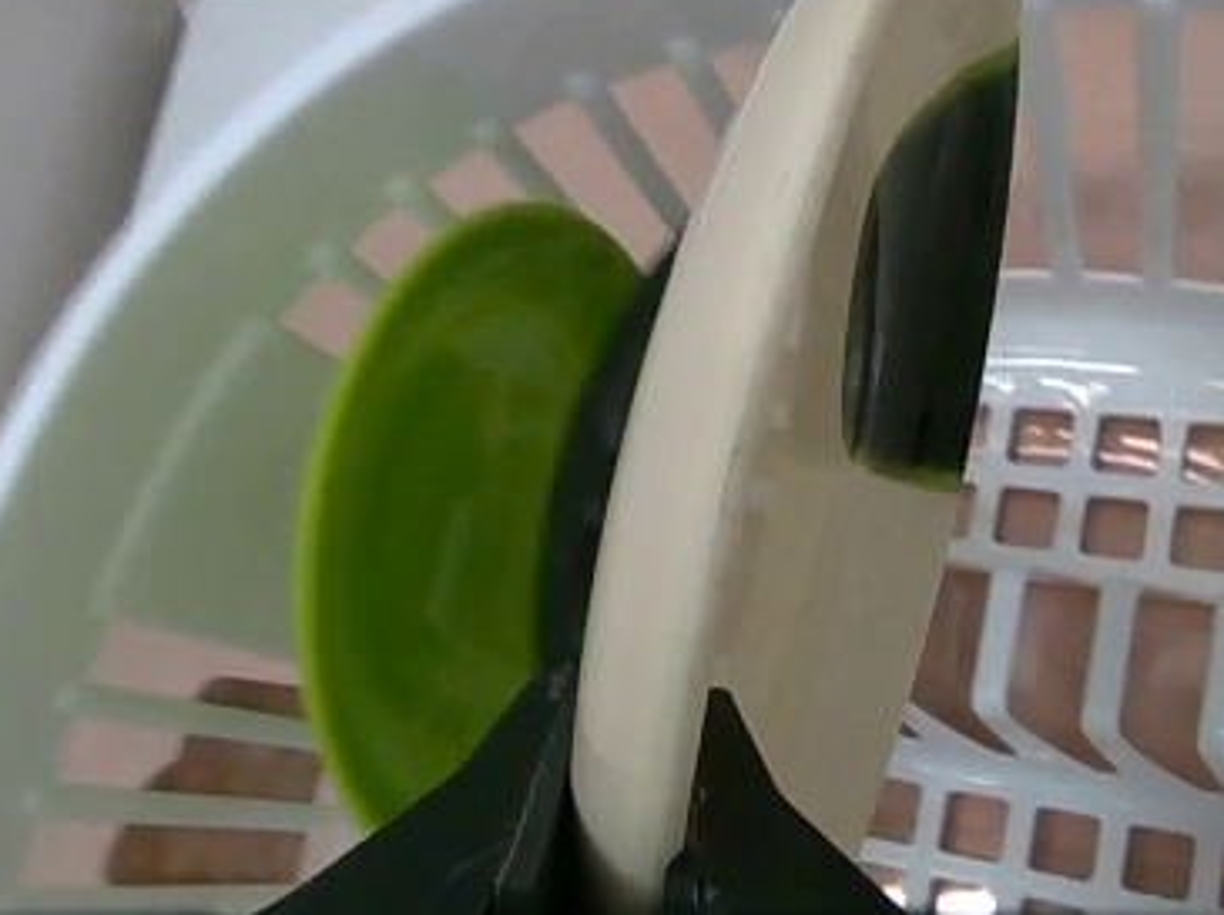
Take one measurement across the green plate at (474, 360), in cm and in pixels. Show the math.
True size ≈ 12.6 cm
Edge pixels: (357, 816), (517, 207)
Apparent size = sqrt((517 - 357)^2 + (816 - 207)^2) = 630 px
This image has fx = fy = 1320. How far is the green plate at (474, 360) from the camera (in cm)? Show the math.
Depth = focal length * true size / apparent size = 1320 * 12.6 / 630 = 26.4 cm
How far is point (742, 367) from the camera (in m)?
0.096
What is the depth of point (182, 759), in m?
0.307
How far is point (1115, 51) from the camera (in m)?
0.239
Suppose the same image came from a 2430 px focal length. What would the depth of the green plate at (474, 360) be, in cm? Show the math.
Depth = focal length * true size / apparent size = 2430 * 12.6 / 630 = 48.6 cm
